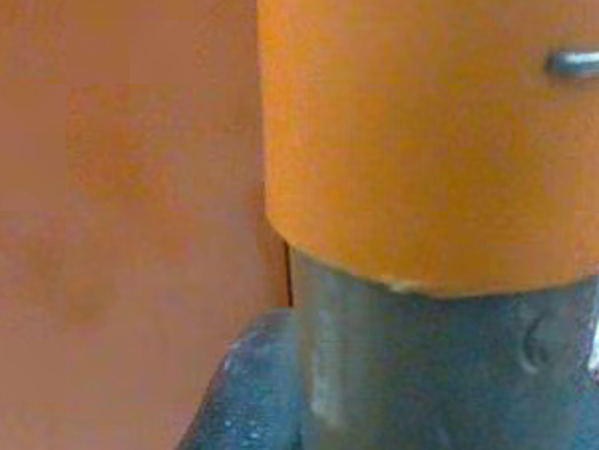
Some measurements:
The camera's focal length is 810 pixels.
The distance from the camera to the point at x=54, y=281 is 0.84 metres.
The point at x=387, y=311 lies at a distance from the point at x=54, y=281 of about 0.83 metres.
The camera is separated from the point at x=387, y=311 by 0.06 metres.
